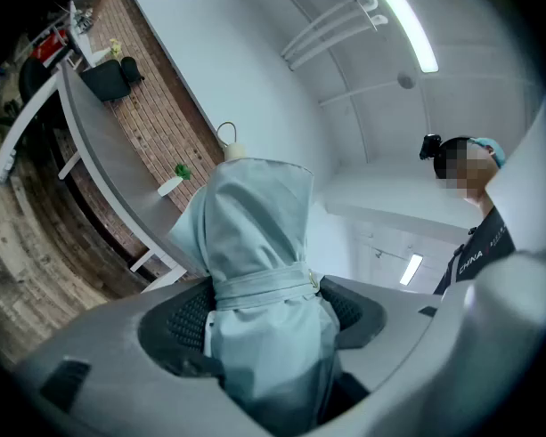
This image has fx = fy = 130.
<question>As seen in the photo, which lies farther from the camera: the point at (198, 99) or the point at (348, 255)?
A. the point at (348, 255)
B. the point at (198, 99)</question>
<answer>A.</answer>
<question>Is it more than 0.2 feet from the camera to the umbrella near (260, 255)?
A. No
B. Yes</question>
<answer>B.</answer>
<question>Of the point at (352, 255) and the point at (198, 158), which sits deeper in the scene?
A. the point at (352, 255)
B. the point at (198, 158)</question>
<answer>A.</answer>
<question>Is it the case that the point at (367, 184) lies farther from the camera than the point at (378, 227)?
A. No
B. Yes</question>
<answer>A.</answer>
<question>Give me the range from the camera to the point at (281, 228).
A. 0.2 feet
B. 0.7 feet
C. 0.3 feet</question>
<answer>C.</answer>
